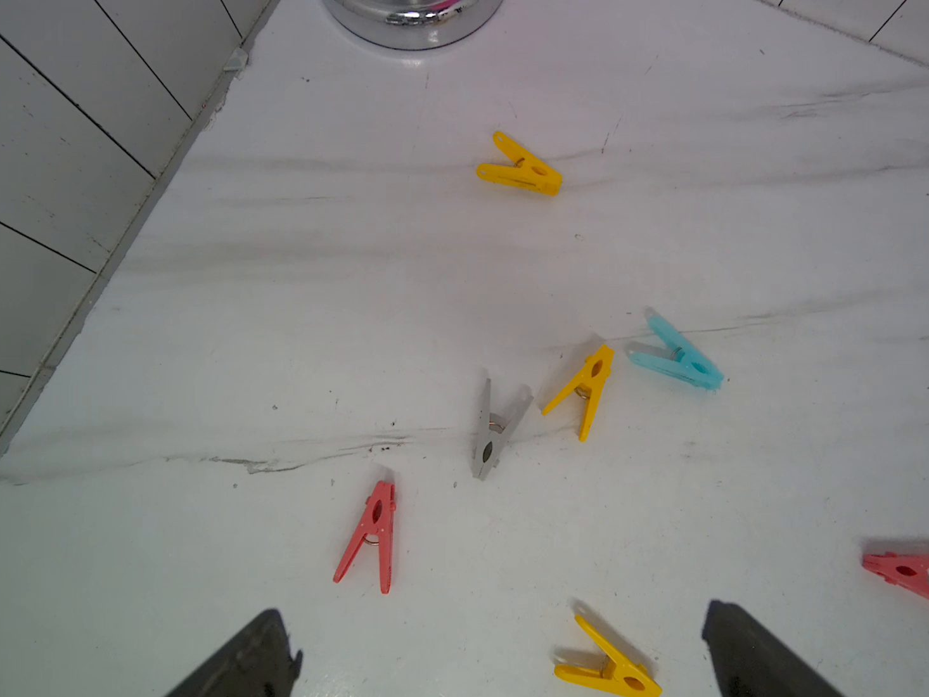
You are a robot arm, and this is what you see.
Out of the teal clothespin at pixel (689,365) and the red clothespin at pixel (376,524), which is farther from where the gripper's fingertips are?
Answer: The teal clothespin.
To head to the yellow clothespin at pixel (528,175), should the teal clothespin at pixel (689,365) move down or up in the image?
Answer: Up.
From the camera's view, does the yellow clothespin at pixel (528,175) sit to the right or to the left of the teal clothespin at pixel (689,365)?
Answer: Left.
